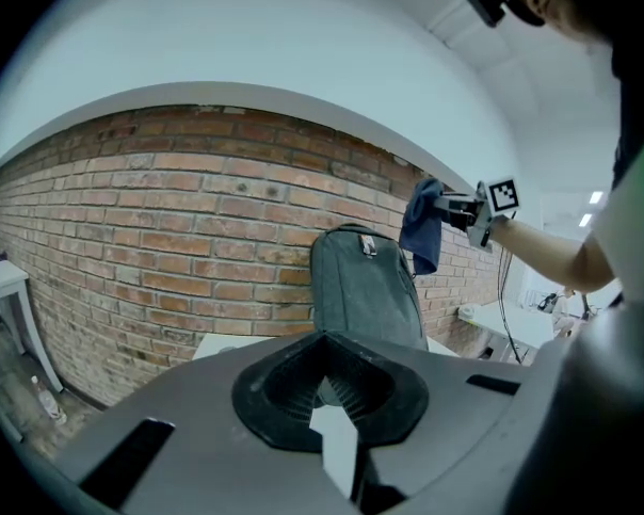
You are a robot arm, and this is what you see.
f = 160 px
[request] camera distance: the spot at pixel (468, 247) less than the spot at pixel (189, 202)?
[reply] no
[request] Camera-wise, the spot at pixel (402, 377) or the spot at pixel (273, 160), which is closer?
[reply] The closer one is the spot at pixel (402, 377).
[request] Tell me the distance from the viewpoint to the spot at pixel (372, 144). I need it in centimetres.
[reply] About 45.7cm from the camera.
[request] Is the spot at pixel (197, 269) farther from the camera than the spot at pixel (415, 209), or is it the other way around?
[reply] Looks like the spot at pixel (197, 269).
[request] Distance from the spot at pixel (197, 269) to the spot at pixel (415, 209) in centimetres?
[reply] Roughly 57.5cm.
